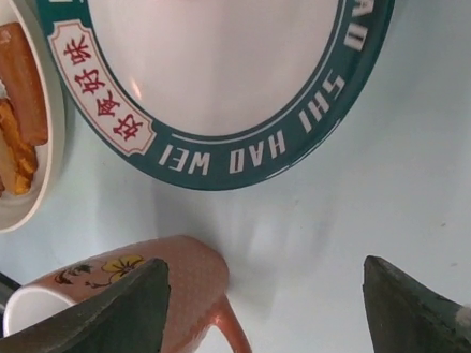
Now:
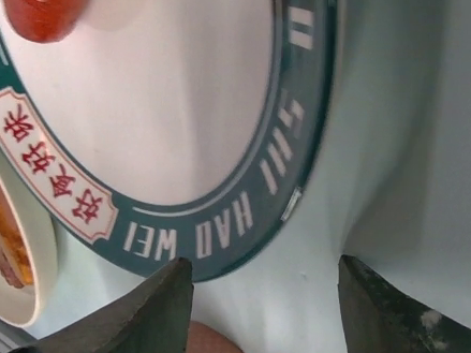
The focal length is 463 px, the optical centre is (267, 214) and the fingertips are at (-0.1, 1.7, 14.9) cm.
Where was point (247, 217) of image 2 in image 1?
[280, 146]
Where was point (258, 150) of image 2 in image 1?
[299, 104]
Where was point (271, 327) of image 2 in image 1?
[258, 240]
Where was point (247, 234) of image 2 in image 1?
[279, 157]
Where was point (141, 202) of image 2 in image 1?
[180, 131]
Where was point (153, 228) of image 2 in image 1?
[189, 150]
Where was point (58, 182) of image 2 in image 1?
[104, 104]
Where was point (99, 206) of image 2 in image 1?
[139, 129]
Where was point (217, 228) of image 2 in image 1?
[250, 153]
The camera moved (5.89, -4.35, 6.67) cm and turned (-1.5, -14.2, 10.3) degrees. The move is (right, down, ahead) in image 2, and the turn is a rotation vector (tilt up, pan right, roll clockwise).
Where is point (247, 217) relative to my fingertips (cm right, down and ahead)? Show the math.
In image 1: (280, 146)
Lens distortion: small
Corrected for the turn = (280, 146) rotated by (1.5, 14.2, -10.3) degrees = (383, 119)
Shift in x = 383 − 247 = 136 px
Pixels from centre = 383 − 267 = 116 px
Depth = (focal length × move right − pixels from centre × move ahead) / shift = (463 × 5.89 − 116 × 6.67) / 136 = (2727.07 − 773.72) / 136 = 1953.35 / 136 = 14.4 cm
Right of the camera = (x − centre x) × depth / focal length = (247 − 267) × 14.4 / 463 = -0.6 cm
Down from the camera = (y − centre y) × depth / focal length = (217 − 214) × 14.4 / 463 = 0.1 cm
From the fingertips = (right, down, depth) − fingertips = (-0.6, 0.1, 14.4) − (-0.1, 1.7, 14.9) = (-0.5, -1.6, -0.5) cm
Would closing now pinch that exact spot? maybe
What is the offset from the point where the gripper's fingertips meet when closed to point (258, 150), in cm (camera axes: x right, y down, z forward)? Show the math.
In image 1: (299, 104)
Lens distortion: small
Corrected for the turn = (299, 104) rotated by (1.5, 14.2, -10.3) degrees = (396, 71)
Shift in x = 396 − 258 = 138 px
Pixels from centre = 396 − 267 = 129 px
Depth = (focal length × move right − pixels from centre × move ahead) / shift = (463 × 5.89 − 129 × 6.67) / 138 = (2727.07 − 860.43) / 138 = 1866.64 / 138 = 13.5 cm
Right of the camera = (x − centre x) × depth / focal length = (258 − 267) × 13.5 / 463 = -0.3 cm
Down from the camera = (y − centre y) × depth / focal length = (150 − 214) × 13.5 / 463 = -1.9 cm
From the fingertips = (right, down, depth) − fingertips = (-0.3, -1.9, 13.5) − (-0.1, 1.7, 14.9) = (-0.2, -3.6, -1.4) cm
Would closing now pinch that exact spot? no
